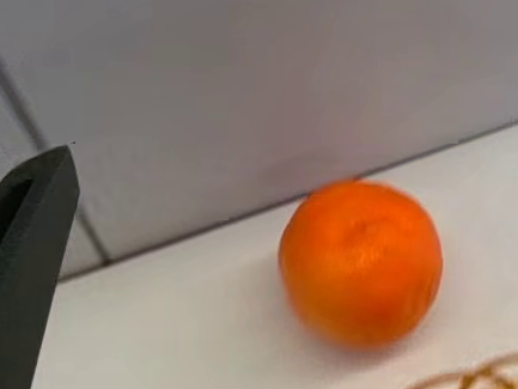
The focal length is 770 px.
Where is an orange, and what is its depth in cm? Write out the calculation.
Position in the image: (360, 253)
Opposite edges: (286, 226), (433, 299)
Apparent size = √((433 − 286)² + (299 − 226)²) = 164 px
Actual size ≈ 7.4 cm
Distance from the camera = focal length × actual size ÷ apparent size = 770 × 7.4 ÷ 164 = 34.7 cm
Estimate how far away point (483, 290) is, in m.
0.399
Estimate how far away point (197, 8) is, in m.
0.278
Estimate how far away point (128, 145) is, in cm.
33.0
